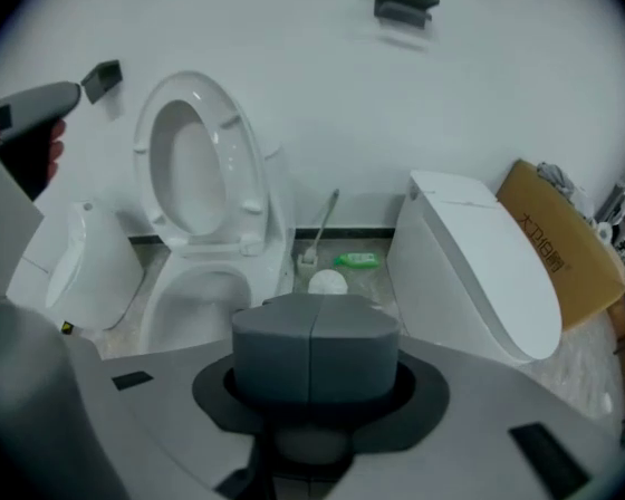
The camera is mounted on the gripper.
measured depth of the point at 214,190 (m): 0.383
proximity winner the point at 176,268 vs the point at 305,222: point at 176,268
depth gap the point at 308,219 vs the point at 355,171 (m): 0.220
